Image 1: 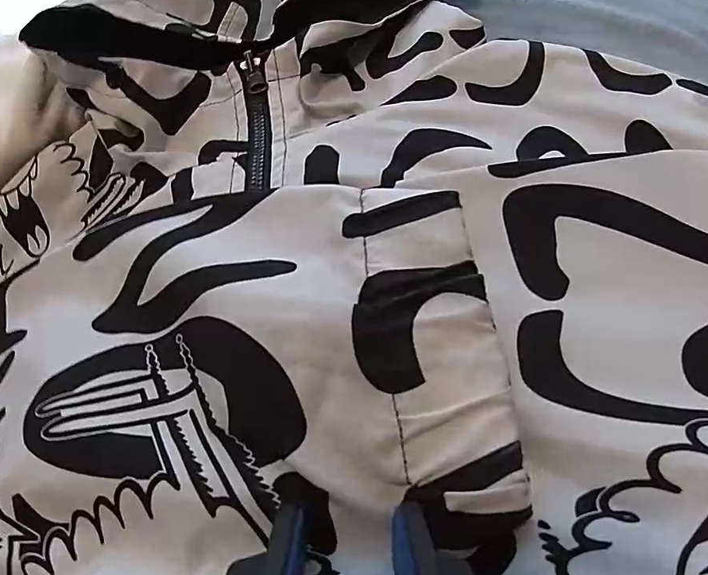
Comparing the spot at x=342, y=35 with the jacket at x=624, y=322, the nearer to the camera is the jacket at x=624, y=322.
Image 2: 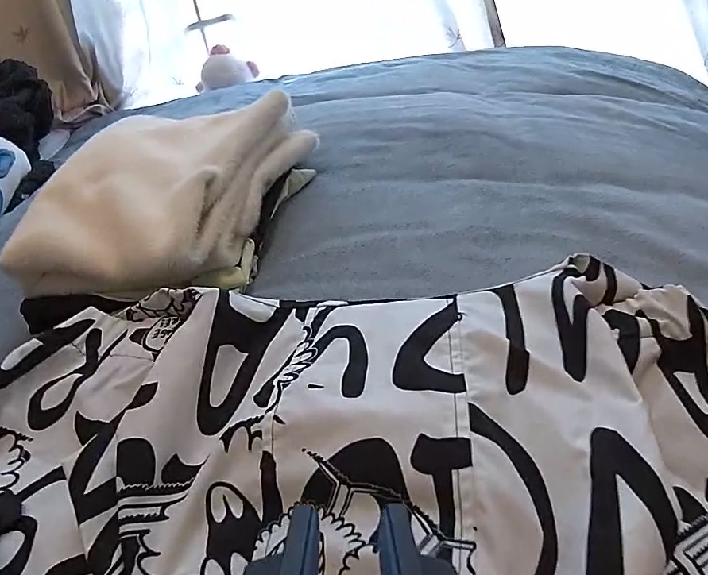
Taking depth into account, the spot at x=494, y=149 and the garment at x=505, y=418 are 42.7 cm apart.
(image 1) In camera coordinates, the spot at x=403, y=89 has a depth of 23.9 cm.
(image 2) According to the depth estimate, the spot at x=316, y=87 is 93.3 cm from the camera.
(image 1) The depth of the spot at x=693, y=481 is 9.3 cm.
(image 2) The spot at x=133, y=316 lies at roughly 34.2 cm from the camera.
